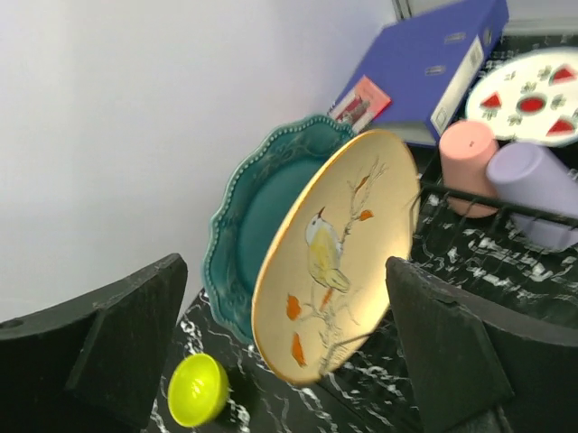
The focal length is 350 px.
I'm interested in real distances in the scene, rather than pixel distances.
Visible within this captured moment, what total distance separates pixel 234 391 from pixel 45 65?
56.8 cm

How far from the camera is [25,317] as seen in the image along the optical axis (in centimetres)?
8.1

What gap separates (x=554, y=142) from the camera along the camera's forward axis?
1.711ft

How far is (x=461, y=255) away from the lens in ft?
1.711

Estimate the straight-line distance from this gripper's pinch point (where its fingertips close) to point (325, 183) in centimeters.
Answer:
9.5

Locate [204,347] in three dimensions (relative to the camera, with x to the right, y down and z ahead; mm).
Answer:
(-167, 250, 684)

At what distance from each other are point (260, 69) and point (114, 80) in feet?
0.893

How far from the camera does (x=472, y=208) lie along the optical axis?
49.4 cm

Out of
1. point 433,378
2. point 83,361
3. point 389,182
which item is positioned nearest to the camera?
point 83,361

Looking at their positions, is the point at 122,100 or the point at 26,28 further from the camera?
the point at 122,100

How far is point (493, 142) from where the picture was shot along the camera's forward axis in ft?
1.387

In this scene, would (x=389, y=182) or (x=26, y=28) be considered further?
(x=26, y=28)

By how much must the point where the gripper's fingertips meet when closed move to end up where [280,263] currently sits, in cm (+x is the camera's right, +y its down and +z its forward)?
(-0.4, 0.8, 7.1)

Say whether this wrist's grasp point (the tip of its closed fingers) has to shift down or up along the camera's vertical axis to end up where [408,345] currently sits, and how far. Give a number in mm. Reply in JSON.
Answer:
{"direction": "down", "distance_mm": 27}

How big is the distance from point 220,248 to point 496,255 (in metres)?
0.425

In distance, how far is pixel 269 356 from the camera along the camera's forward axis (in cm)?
23.2

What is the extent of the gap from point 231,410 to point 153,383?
0.542m

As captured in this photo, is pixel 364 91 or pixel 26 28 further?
pixel 364 91

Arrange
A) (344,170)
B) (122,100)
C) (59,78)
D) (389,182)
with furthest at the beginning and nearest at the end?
(122,100)
(59,78)
(389,182)
(344,170)

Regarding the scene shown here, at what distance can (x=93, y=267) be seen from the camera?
590 mm

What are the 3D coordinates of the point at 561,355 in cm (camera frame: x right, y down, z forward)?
(4.5, 2.3, 5.8)

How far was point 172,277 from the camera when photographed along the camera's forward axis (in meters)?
0.137

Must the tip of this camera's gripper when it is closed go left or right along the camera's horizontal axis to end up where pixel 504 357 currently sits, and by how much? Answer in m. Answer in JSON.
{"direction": "right", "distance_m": 0.047}

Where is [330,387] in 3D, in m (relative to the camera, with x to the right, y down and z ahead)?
(0.061, 0.252, 0.525)

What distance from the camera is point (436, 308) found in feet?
0.344

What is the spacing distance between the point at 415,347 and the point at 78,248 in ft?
1.926

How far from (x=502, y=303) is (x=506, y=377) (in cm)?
46.7
